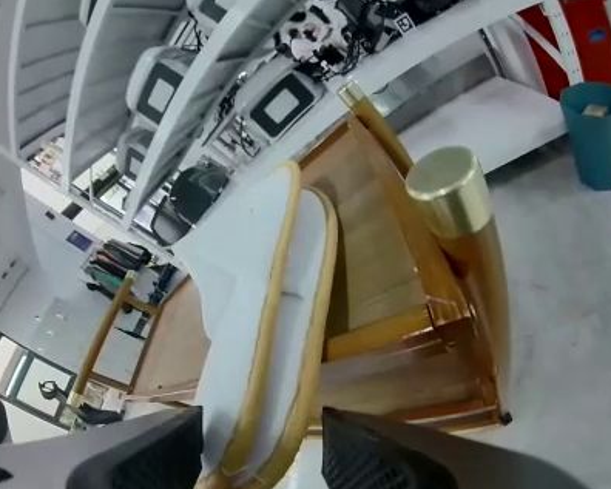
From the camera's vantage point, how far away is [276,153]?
2.918 ft

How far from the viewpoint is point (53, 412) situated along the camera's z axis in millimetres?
1647

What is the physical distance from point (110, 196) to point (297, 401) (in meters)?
6.08

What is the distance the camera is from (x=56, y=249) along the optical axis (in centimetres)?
266.0

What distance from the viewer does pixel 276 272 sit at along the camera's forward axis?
12.9 cm

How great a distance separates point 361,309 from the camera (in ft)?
0.37

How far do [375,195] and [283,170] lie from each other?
0.225 feet

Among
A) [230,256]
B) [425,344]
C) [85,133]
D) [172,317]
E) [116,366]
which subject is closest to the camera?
[425,344]

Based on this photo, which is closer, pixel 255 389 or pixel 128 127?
pixel 255 389

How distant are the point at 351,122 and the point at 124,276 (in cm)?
425.6

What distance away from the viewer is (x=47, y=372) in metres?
1.90

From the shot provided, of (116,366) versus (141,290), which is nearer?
(116,366)

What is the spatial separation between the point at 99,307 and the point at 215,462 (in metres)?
4.42

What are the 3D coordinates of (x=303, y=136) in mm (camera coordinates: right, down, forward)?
(0, -372, 804)

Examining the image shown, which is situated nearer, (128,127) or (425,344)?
(425,344)

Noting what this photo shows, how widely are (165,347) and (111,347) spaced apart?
3.60m

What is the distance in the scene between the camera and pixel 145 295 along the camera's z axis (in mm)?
3445

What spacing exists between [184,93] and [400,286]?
87.1 centimetres

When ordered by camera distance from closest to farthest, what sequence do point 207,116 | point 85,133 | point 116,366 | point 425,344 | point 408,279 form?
point 425,344
point 408,279
point 85,133
point 207,116
point 116,366

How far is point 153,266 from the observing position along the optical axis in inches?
156.88

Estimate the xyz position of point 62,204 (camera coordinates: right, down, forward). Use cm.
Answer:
(-467.4, -110.0, 320.0)

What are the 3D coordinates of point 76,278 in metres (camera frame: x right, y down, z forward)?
(-3.772, 0.375, 2.740)

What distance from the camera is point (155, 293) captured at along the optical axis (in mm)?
3435
